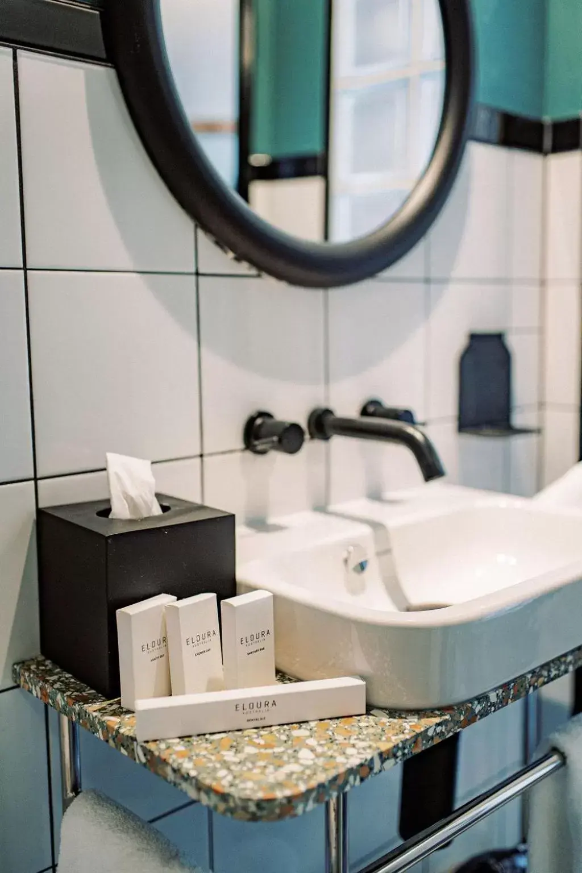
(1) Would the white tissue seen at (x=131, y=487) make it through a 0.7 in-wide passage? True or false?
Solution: false
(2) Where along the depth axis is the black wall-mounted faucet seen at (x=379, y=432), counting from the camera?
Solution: approx. 50.6 in
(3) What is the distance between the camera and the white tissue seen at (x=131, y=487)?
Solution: approx. 43.7 in
